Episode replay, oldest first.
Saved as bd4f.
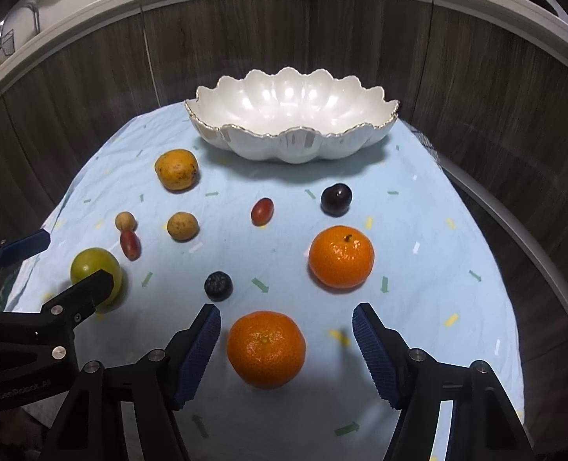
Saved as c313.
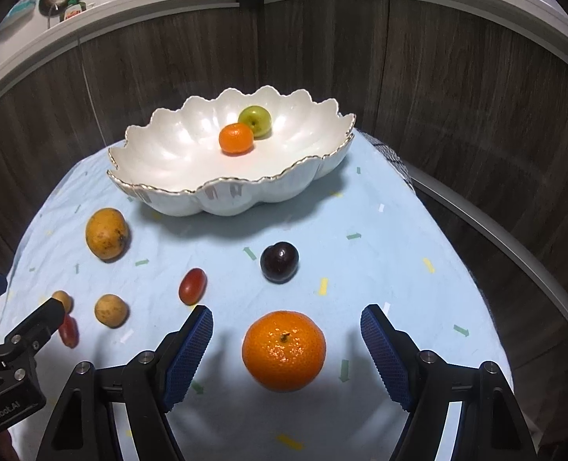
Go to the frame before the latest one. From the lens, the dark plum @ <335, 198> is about 206 millimeters away.
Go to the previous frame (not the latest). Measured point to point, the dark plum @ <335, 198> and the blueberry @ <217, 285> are 121 millimeters apart.
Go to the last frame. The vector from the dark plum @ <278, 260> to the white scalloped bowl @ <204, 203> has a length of 69 millimeters.
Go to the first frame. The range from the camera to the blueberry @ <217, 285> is 161 millimeters.
